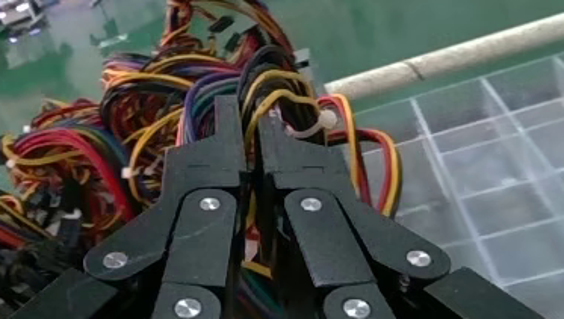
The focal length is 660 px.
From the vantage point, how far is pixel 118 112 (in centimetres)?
39.3

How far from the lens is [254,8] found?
568 millimetres

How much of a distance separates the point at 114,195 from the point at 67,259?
0.051m

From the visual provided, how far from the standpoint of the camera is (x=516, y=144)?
63.0 centimetres

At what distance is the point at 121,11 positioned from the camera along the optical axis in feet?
20.654

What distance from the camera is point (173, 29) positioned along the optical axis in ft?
1.844

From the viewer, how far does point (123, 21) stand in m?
5.881

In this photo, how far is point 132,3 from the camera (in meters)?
6.386

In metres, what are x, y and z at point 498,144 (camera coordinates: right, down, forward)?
(0.192, -0.015, 0.620)

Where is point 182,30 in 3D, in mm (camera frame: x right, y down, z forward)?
(-87, -112, 561)

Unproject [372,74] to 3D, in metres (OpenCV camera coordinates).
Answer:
(0.096, -0.093, 0.727)

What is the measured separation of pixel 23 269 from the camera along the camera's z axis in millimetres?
387

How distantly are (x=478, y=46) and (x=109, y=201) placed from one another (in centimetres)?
44.4

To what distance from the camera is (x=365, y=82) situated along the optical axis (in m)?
0.725
